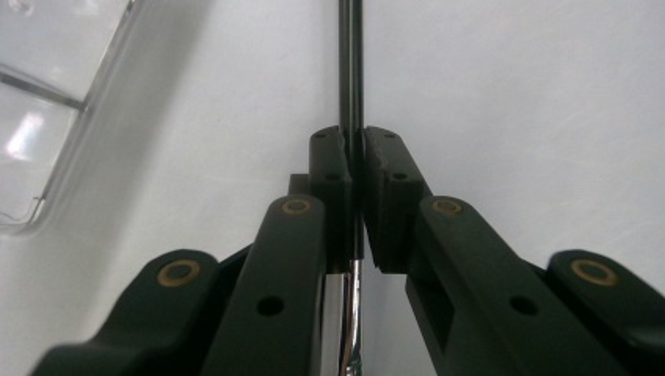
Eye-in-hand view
- How big is the depth gap between the spot at pixel column 530, row 96 and the spot at pixel column 337, row 191? Report lengths in mm. Return JSON.
- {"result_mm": 33}
- depth of the spot at pixel column 287, row 215
Report lengths in mm. Return JSON.
- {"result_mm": 76}
- Give an estimate of the distance between the spot at pixel column 507, row 284 and the spot at pixel column 287, row 215. Report lengths in mm. Return JSON.
- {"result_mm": 45}
- Find the distance between the spot at pixel column 507, row 284 and the camera. Report lengths in mm. Return JSON.
- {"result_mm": 57}
- What is the distance between the camera and the spot at pixel column 620, row 199? Report lengths in mm. Return JSON.
- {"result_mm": 121}
- From the spot at pixel column 631, row 193, how far is the spot at pixel column 620, row 199? Report lengths in mm. Return JSON.
- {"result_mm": 5}
- Estimate how far the spot at pixel column 337, row 191 lies from the spot at pixel column 530, row 96 in the physical scene. Report lengths in mm. Return JSON.
- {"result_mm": 83}
